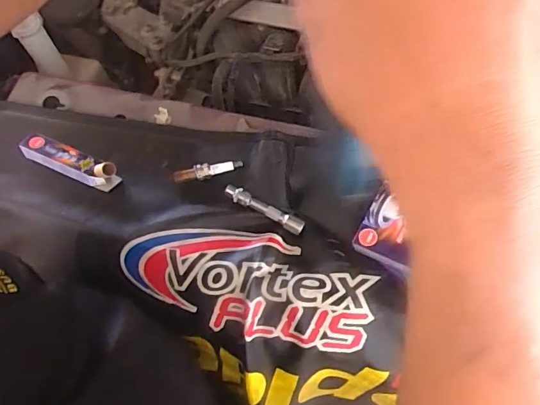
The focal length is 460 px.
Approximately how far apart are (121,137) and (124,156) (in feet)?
0.089

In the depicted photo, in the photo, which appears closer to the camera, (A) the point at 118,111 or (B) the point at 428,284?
(B) the point at 428,284

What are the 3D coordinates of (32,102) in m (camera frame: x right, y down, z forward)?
(-0.286, -0.121, 0.554)

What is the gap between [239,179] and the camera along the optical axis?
1.638 feet

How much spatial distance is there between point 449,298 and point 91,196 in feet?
1.487

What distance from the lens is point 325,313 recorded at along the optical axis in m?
0.450

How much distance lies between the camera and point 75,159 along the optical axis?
51.1 centimetres

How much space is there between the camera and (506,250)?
0.434 ft

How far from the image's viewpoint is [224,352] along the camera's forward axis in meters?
0.549

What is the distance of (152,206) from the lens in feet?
1.641

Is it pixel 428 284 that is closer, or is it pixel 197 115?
pixel 428 284

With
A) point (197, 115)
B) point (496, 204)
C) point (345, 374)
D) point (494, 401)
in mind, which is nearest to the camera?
point (496, 204)

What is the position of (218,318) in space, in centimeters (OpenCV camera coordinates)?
(-5.4, 12.1, 48.2)

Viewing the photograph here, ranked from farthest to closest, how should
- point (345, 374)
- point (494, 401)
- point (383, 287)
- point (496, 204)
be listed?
1. point (345, 374)
2. point (383, 287)
3. point (494, 401)
4. point (496, 204)

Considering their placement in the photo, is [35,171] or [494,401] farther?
[35,171]

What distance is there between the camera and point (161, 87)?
682 millimetres

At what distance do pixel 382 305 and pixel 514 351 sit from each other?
302 mm

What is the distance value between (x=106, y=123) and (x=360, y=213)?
0.317 metres

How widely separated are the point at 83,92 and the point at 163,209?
193 millimetres

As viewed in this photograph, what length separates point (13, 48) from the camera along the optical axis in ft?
2.080

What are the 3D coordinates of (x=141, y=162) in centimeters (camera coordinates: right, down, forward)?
(-14.7, -4.6, 52.4)

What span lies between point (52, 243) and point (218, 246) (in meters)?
0.190

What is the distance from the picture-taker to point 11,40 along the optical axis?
24.67 inches
